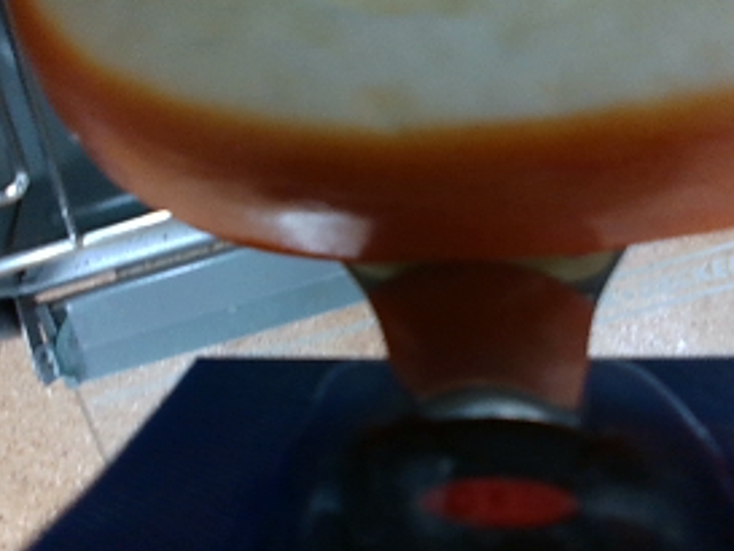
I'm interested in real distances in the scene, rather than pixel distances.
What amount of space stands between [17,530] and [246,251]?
0.511 feet

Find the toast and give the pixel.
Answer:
(415, 68)

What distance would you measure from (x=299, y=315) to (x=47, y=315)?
0.198 ft

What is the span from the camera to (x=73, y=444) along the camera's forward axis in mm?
282

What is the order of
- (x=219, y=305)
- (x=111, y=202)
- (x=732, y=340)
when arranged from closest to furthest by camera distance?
1. (x=111, y=202)
2. (x=219, y=305)
3. (x=732, y=340)

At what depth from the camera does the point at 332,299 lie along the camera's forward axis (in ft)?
0.666

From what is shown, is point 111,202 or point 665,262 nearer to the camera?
point 111,202

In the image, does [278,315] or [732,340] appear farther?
[732,340]

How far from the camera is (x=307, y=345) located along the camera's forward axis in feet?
0.880

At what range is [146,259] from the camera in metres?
0.193

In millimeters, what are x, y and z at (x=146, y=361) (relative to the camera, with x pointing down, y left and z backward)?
(22, 55, -209)

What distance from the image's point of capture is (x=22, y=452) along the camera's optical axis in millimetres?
283

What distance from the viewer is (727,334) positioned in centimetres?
25.8

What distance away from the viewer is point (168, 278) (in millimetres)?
200

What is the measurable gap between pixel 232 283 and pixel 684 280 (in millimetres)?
146

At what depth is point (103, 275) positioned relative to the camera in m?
0.198

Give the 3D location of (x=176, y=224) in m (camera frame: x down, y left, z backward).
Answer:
(-0.011, 0.042, -0.185)
